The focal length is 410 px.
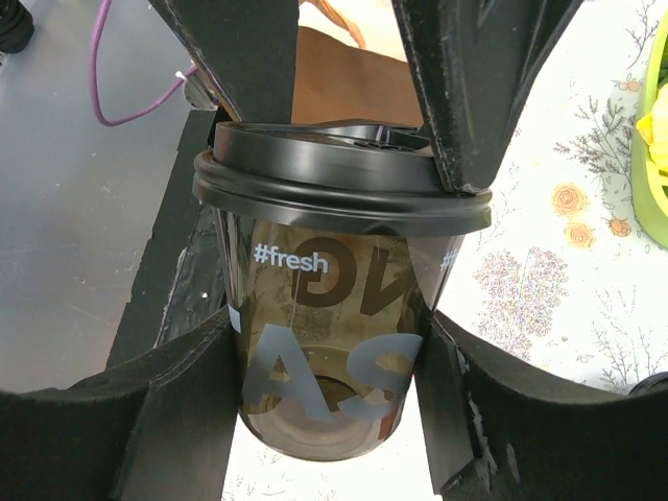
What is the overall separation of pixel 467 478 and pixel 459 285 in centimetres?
35.0

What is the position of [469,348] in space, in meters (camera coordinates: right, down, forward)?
(0.032, 0.022, 0.097)

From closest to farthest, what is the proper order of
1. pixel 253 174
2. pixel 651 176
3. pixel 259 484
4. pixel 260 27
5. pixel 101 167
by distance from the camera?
1. pixel 253 174
2. pixel 260 27
3. pixel 651 176
4. pixel 259 484
5. pixel 101 167

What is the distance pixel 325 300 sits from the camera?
10.2cm

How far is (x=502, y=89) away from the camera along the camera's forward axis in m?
0.08

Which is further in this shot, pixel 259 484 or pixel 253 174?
pixel 259 484

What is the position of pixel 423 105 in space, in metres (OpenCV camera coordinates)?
(0.018, -0.030, 0.082)

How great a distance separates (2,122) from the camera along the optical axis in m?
0.62

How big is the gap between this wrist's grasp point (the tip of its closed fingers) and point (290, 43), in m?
0.10

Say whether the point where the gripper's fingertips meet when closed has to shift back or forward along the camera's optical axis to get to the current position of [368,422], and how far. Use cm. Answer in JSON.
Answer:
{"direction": "back", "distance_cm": 2.7}

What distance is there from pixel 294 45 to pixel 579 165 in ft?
1.29

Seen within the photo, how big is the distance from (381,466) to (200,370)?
34.7 centimetres

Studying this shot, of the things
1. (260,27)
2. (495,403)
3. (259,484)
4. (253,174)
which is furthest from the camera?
(259,484)

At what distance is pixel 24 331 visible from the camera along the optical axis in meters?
0.50

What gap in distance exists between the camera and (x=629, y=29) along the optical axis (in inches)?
18.54

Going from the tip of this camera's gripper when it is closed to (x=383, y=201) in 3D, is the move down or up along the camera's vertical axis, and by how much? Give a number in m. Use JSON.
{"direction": "up", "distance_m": 0.030}

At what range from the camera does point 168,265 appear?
0.49 m

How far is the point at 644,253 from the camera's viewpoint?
0.40 metres

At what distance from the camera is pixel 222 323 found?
117mm

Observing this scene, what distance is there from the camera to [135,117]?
0.57 metres

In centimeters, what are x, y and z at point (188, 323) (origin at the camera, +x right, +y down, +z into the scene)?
(-16.6, 7.7, 46.5)

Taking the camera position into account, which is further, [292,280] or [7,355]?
[7,355]

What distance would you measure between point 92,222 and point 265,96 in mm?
478

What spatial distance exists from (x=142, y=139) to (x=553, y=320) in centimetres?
54.9

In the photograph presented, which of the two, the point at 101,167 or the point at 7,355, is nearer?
the point at 7,355

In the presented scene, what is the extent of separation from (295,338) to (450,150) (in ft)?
0.20

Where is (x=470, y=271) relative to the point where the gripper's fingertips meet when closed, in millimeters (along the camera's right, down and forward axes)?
(141, -2, 273)
